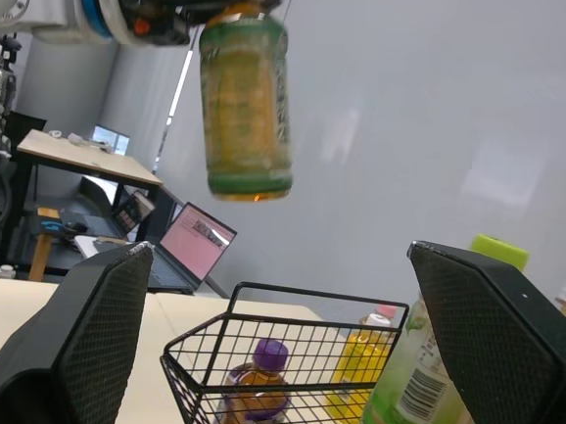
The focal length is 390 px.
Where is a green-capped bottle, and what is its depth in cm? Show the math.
Position in the image: (243, 40)
Opposite edges: (242, 3), (248, 200)
Apparent size = sqrt((248 - 242)**2 + (200 - 3)**2) = 197 px
Physical size ~ 11.9 cm
Distance from the camera = focal length * physical size / apparent size = 390 * 11.9 / 197 = 23.6 cm
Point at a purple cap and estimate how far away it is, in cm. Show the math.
Position in the image: (270, 353)
Opposite edges: (256, 347), (285, 362)
Apparent size = sqrt((285 - 256)**2 + (362 - 347)**2) = 33 px
Physical size ~ 2.8 cm
Distance from the camera = focal length * physical size / apparent size = 390 * 2.8 / 33 = 33.1 cm
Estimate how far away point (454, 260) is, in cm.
8.2
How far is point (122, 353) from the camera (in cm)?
7.9
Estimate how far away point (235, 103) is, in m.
0.234
